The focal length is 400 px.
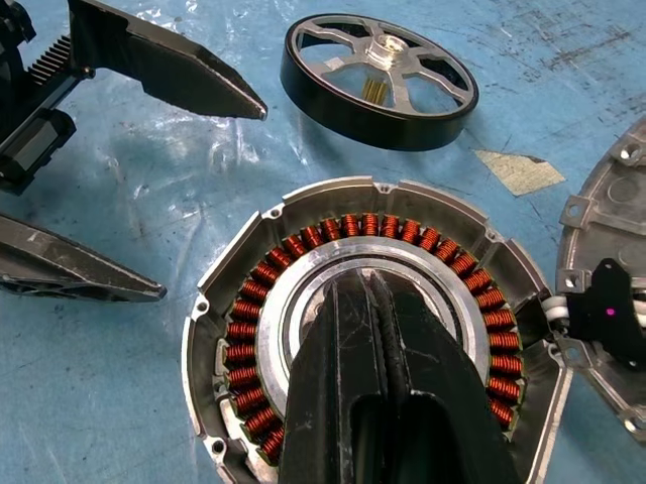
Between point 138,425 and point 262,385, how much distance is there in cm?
4.7

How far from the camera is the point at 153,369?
12.7 cm

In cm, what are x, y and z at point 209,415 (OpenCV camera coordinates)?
(-2.6, 4.1, 9.5)

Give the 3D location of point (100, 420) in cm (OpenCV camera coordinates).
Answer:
(-6.5, 5.3, 11.9)

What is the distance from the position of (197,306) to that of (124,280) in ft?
0.069

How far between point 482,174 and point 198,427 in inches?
5.56

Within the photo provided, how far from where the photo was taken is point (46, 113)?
14.2 centimetres

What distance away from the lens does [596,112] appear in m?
0.183

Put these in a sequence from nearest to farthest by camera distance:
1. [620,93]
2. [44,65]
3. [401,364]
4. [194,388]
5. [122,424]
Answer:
[401,364] < [194,388] < [122,424] < [44,65] < [620,93]

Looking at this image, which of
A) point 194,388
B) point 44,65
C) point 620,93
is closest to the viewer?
point 194,388

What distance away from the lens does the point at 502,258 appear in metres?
0.115

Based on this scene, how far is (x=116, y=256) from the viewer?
148mm

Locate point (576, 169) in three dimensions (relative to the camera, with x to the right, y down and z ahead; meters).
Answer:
(0.108, -0.031, 0.166)

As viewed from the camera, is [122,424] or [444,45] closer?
[122,424]

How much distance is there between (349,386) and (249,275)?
6.2 cm

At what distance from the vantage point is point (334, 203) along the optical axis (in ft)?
0.407

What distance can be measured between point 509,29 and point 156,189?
0.203 meters

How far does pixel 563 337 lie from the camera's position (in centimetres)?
9.8

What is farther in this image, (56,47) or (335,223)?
(56,47)

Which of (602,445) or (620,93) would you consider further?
(620,93)

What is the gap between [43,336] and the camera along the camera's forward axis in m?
0.133

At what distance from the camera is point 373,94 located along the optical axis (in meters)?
0.160
